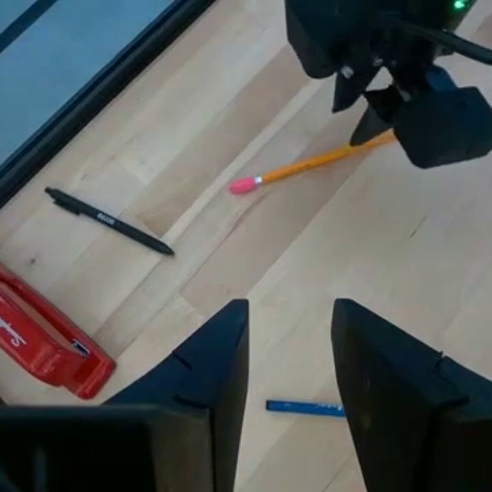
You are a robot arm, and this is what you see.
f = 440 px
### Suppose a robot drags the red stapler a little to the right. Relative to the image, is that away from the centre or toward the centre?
toward the centre

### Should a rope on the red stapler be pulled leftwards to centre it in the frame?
no

